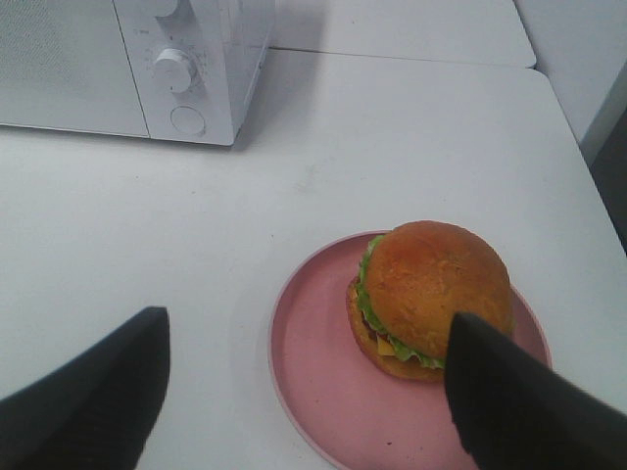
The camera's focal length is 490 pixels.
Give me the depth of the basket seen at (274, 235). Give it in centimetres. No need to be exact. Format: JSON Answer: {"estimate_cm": null}
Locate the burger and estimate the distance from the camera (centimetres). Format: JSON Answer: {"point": [431, 295], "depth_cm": 31}
